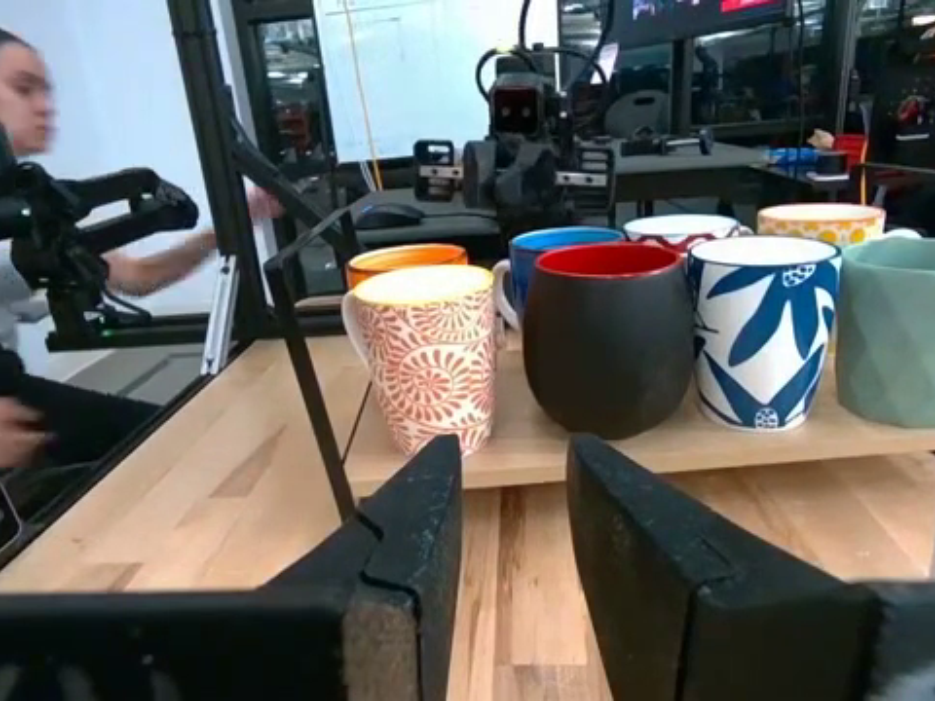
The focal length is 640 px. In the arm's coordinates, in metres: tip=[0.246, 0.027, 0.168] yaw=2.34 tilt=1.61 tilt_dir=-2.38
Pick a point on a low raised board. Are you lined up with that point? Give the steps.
Low raised board: pixel (743, 446)
Where the gripper would land if it went straight down: below the picture
Offset right in the picture ≈ 0.147 m
Offset up in the picture ≈ 0.240 m
Picture right, in the arm's axes = (cos(yaw), sin(yaw)) = (cos(2.34), sin(2.34)) = (-0.696, 0.718)
Picture up, in the arm's axes = (-sin(yaw), cos(yaw)) = (-0.718, -0.696)
Move = offset right × picture right + offset up × picture up = 0.147 × (-0.696, 0.718) + 0.240 × (-0.718, -0.696) = (-0.275, -0.061) m
New position = tip + move = (0.246, 0.027) + (-0.275, -0.061) = (-0.029, -0.034) m
Length of the move = √((-0.275)² + (-0.061)²) = 0.282 m
Lined up (within 0.02 m)? 0.282 ≥ 0.02, so no
